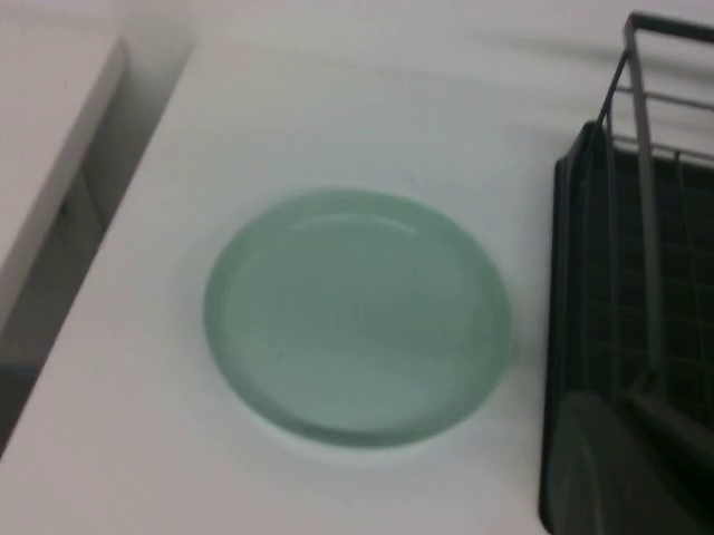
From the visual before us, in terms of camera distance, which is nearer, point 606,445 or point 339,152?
point 606,445

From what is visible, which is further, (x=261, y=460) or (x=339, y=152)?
(x=339, y=152)

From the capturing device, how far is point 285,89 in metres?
0.536

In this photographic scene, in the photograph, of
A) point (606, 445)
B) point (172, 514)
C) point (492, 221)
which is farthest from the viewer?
point (492, 221)

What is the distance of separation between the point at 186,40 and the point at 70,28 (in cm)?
9.1

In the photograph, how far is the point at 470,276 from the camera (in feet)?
1.470

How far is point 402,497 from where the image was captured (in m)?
0.361

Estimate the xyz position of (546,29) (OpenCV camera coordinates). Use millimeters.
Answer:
(147, -193, 520)

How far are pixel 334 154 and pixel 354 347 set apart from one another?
0.166 m

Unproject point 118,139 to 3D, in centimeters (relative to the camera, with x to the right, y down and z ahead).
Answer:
(-22.7, -13.9, 66.1)

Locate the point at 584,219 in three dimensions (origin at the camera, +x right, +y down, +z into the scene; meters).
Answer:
(0.156, -0.043, 0.459)

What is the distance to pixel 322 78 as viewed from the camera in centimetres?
54.9

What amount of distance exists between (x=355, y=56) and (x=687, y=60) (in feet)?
0.851

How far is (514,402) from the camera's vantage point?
1.320ft

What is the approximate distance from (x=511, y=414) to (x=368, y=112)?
0.865ft

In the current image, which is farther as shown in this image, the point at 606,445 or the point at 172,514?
the point at 172,514

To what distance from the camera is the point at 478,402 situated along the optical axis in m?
0.391

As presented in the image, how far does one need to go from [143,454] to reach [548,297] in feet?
0.885

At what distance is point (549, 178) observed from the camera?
1.690 feet

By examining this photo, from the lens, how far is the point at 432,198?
19.23 inches

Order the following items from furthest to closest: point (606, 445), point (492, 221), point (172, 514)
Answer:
1. point (492, 221)
2. point (172, 514)
3. point (606, 445)

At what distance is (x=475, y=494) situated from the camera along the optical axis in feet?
1.205

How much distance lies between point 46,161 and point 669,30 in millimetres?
432
